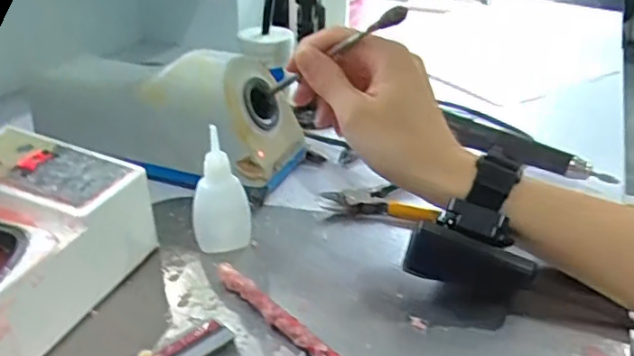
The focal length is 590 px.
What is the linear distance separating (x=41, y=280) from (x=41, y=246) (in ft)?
0.06

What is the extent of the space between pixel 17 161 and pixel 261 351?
186 mm

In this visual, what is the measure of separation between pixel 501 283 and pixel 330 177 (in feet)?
0.59

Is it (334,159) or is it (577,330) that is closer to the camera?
(577,330)

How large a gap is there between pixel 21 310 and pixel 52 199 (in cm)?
6.6

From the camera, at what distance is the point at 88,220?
0.32 meters

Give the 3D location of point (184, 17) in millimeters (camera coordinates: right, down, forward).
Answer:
(-177, -215, 792)

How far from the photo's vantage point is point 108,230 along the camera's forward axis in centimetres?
34.0

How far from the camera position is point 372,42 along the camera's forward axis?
1.248 feet

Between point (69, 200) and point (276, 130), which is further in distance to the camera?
point (276, 130)

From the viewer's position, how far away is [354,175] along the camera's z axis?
486mm

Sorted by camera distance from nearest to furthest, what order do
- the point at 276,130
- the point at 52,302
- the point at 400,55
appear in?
the point at 52,302 → the point at 400,55 → the point at 276,130

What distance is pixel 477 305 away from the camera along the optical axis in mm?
352

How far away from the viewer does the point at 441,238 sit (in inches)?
13.39

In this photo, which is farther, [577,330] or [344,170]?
[344,170]

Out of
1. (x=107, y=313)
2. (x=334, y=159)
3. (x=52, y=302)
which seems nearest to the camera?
(x=52, y=302)

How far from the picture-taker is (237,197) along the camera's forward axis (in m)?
0.38

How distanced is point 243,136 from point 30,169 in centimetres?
14.2

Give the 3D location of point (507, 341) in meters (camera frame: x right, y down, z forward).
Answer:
(0.103, 0.089, 0.322)

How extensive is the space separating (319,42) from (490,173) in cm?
13.8

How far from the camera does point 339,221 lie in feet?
1.39

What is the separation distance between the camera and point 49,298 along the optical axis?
30.2cm

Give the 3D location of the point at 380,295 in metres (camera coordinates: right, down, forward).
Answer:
(0.038, 0.070, 0.352)
